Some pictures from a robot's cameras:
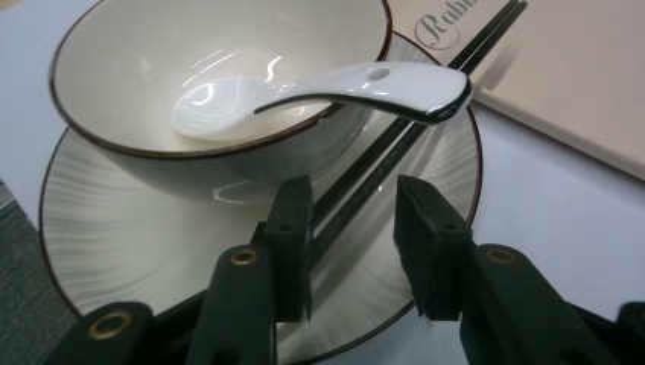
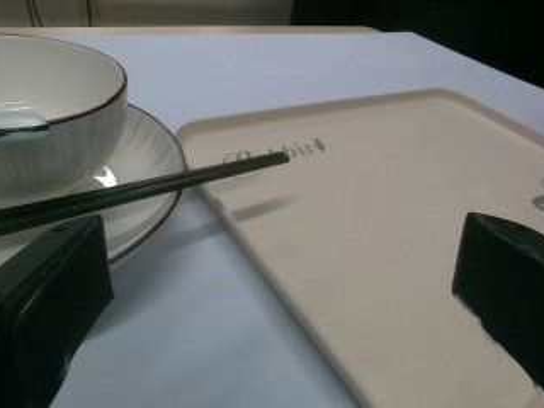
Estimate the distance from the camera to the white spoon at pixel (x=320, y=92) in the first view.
That's 89 millimetres.
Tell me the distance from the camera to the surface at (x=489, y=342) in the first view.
Depth: 62 millimetres.
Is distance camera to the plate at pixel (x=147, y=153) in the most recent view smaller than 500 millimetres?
Yep
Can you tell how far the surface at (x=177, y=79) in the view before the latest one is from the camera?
About 149 millimetres from the camera.
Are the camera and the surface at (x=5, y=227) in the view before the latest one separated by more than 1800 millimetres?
Nope
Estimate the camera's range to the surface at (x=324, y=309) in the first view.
Roughly 123 millimetres.
